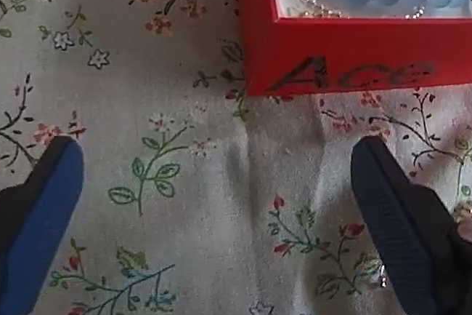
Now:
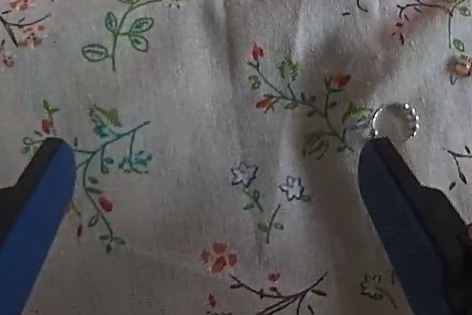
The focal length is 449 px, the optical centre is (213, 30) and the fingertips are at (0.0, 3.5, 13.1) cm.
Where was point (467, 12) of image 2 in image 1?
out of view
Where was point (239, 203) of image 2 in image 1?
out of view
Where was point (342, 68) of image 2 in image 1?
[357, 218]
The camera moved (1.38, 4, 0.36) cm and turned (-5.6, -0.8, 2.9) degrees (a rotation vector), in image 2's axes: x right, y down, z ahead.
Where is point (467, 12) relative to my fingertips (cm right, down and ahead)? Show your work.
Match in image 1: out of view, so can't triangulate
Estimated depth ≈ 16.1 cm
Right of the camera ≈ 10.3 cm
Down from the camera ≈ -0.7 cm
Offset = (right, down, depth) − fingertips = (10.3, -0.7, 16.1) − (0.0, 3.5, 13.1) = (10.3, -4.2, 3.0) cm
Between the fingers? no
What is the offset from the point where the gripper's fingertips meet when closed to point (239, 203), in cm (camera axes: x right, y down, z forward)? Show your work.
Match in image 1: out of view, so can't triangulate
Estimated depth ≈ 14.0 cm
Right of the camera ≈ 0.9 cm
Down from the camera ≈ 5.7 cm
Offset = (right, down, depth) − fingertips = (0.9, 5.7, 14.0) − (0.0, 3.5, 13.1) = (0.9, 2.2, 0.9) cm
Between the fingers? no
